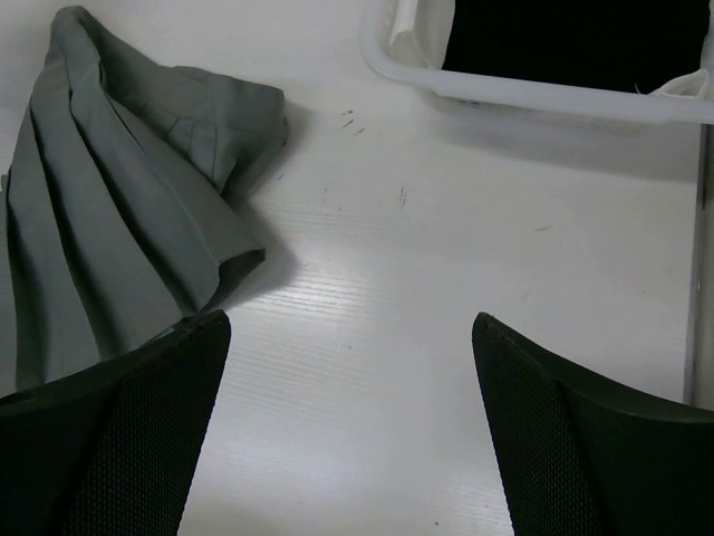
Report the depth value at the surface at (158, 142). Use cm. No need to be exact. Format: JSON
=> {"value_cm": 38}
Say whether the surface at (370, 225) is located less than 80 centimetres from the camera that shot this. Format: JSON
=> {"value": true}
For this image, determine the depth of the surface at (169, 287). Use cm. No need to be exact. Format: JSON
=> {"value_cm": 38}
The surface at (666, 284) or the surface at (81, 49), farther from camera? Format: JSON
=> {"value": "surface at (81, 49)"}
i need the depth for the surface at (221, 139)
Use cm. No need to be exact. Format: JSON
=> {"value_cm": 38}
